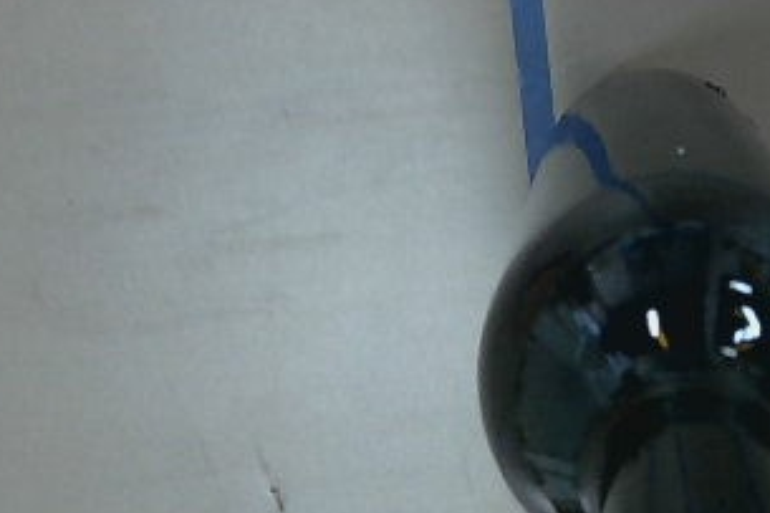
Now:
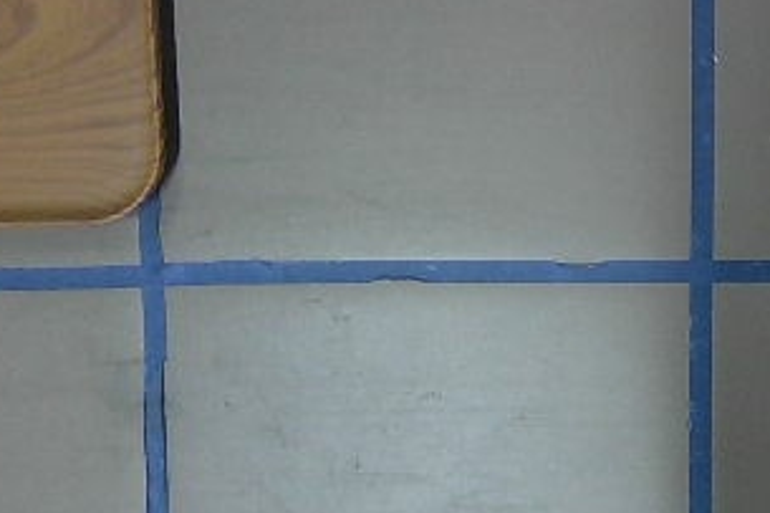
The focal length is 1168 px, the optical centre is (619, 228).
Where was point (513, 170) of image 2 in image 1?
out of view
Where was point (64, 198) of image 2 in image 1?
out of view
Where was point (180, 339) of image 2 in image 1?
out of view
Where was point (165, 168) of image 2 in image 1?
out of view
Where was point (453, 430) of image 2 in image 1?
[192, 140]
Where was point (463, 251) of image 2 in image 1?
out of view
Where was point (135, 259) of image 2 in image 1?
out of view
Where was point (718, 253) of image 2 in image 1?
out of view
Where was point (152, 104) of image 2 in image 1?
out of view
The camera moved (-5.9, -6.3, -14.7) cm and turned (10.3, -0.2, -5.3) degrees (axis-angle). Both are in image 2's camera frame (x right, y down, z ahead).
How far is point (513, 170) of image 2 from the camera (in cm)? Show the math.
In image 1: out of view, so can't triangulate
Depth by eye ≈ 50.6 cm
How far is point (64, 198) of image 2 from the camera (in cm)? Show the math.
In image 1: out of view, so can't triangulate
Depth by eye ≈ 50.5 cm
